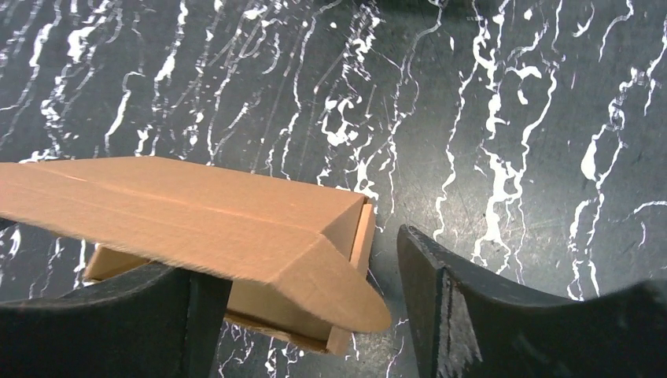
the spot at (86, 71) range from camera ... 357 mm.
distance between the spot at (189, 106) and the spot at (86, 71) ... 141 mm.
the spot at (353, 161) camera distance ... 274 mm.
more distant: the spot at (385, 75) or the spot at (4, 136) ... The spot at (4, 136).
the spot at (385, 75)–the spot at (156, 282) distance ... 245 mm.
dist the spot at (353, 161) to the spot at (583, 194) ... 164 mm.
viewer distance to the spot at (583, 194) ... 233 mm.
